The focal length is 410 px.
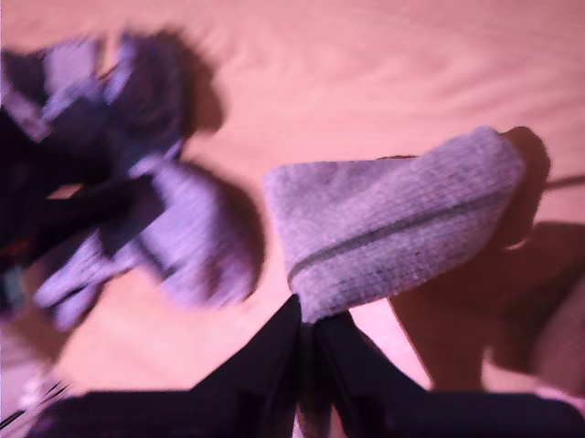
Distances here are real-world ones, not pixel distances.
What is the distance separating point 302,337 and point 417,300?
0.369ft

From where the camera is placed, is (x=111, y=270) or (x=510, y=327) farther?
(x=111, y=270)

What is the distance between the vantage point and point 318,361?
0.354ft

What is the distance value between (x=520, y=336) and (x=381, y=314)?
6.3cm

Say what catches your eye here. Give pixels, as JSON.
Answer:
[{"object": "grey sock", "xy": [392, 224]}]

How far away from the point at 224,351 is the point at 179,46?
0.214 meters

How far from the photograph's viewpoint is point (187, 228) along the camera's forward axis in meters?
0.252

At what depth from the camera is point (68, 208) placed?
257 mm

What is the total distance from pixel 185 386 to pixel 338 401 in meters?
0.215

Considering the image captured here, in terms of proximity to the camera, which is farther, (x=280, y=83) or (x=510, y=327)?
(x=280, y=83)

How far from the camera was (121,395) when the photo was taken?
0.057 metres

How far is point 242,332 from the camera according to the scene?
0.253 m

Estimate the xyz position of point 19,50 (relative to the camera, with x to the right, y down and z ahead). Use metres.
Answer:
(-0.269, -0.165, 0.398)

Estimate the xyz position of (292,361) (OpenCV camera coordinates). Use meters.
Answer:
(-0.001, 0.035, 0.102)

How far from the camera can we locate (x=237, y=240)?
0.823 ft

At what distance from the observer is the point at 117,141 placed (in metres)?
0.296

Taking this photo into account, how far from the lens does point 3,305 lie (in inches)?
8.36

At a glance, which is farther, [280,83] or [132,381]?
[132,381]
